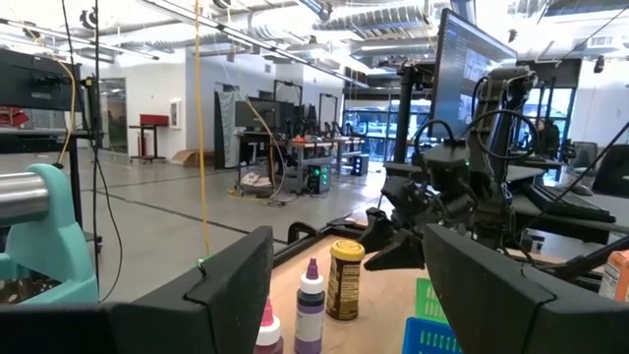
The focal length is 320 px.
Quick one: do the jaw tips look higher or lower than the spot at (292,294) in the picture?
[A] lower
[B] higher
B

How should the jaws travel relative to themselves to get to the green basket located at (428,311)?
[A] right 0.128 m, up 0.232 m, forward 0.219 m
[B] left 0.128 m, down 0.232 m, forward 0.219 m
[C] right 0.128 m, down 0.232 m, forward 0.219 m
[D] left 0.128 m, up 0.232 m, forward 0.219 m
C

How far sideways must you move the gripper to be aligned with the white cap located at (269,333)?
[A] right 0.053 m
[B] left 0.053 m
B

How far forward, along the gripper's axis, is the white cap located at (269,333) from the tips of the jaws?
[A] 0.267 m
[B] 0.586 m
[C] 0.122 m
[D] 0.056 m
C

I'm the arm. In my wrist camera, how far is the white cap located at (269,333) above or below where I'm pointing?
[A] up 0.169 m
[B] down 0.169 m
B

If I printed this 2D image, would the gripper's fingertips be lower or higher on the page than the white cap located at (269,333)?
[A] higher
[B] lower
A

